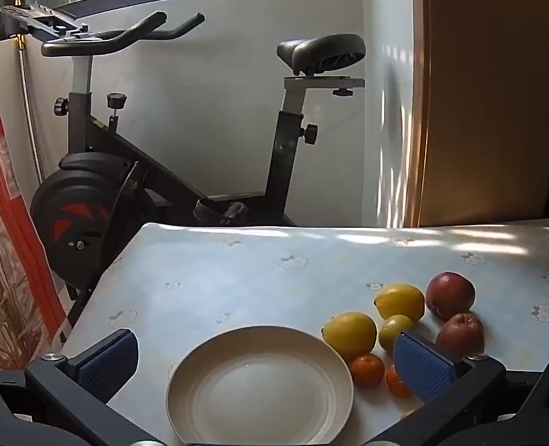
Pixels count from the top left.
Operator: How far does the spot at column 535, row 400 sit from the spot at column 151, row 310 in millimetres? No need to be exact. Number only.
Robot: 552
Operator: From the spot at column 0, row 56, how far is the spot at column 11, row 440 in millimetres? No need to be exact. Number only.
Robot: 1460
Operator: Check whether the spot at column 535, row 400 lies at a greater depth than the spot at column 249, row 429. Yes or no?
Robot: no
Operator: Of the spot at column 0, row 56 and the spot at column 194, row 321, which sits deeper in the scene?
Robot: spot at column 0, row 56
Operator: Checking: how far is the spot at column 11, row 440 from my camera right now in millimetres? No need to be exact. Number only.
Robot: 53
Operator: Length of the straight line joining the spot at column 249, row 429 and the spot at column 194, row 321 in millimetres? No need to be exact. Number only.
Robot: 197
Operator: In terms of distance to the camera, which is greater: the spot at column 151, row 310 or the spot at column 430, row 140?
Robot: spot at column 430, row 140
